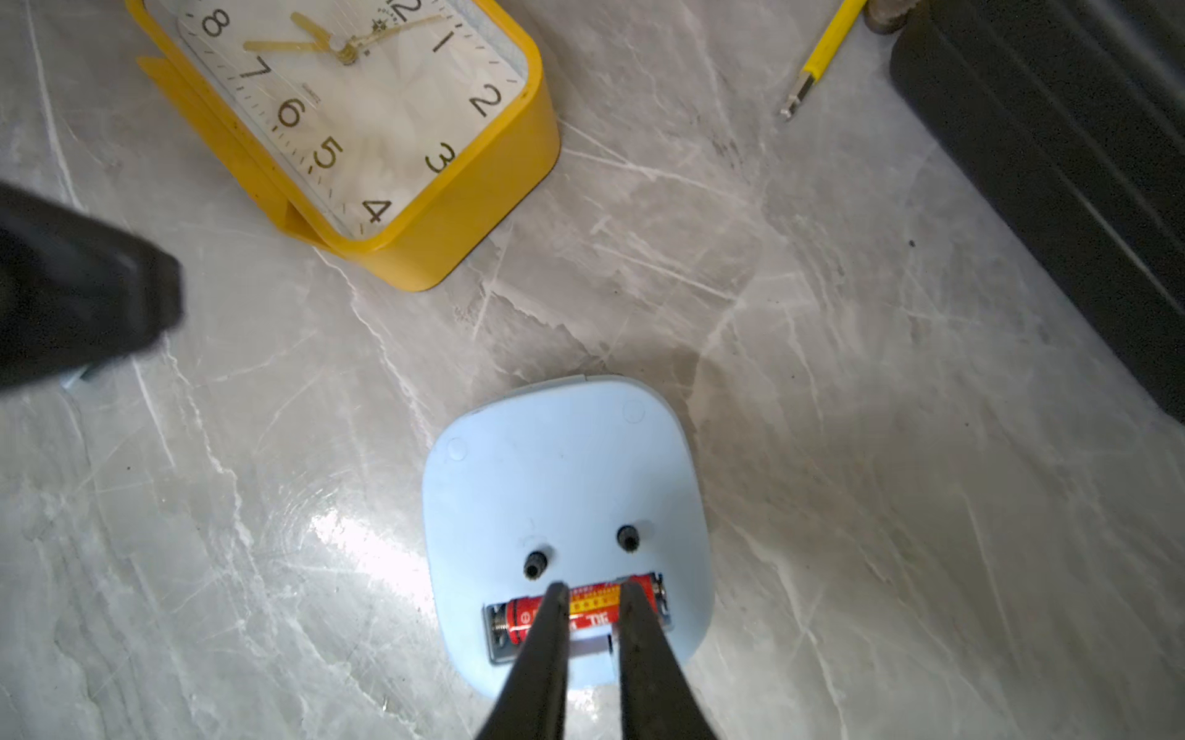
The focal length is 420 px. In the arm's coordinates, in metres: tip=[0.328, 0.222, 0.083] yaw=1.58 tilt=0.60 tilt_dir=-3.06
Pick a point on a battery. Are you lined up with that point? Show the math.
Battery: pixel (594, 602)
Where the gripper would land if it went straight down: (598, 559)
Error right in the picture: about -0.001 m
Error up in the picture: about -0.012 m
Picture right, in the arm's axes = (cos(yaw), sin(yaw)) = (cos(1.58), sin(1.58)) = (-0.009, 1.000)
Picture up, in the arm's axes = (-sin(yaw), cos(yaw)) = (-1.000, -0.009)
Move = error right * picture right + error up * picture up = -0.001 * (-0.009, 1.000) + (-0.012) * (-1.000, -0.009) = (0.012, -0.001) m
Target = tip + move = (0.328, 0.222) + (0.012, -0.001) = (0.340, 0.221) m
Distance to move = sqrt(0.012^2 + (-0.001)^2) = 0.012 m
Lined up (within 0.02 m)? 0.012 < 0.02, so yes
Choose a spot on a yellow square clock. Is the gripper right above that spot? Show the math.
Yellow square clock: pixel (372, 114)
Where the gripper would land if it went straight down: (598, 559)
Error right in the picture: about -0.087 m
Error up in the picture: about 0.147 m
Picture right, in the arm's axes = (cos(yaw), sin(yaw)) = (cos(1.58), sin(1.58)) = (-0.009, 1.000)
Picture up, in the arm's axes = (-sin(yaw), cos(yaw)) = (-1.000, -0.009)
Move = error right * picture right + error up * picture up = -0.087 * (-0.009, 1.000) + 0.147 * (-1.000, -0.009) = (-0.146, -0.088) m
Target = tip + move = (0.328, 0.222) + (-0.146, -0.088) = (0.182, 0.134) m
Distance to move = sqrt((-0.146)^2 + (-0.088)^2) = 0.170 m
Lined up (within 0.02 m)? 0.170 >= 0.02, so no
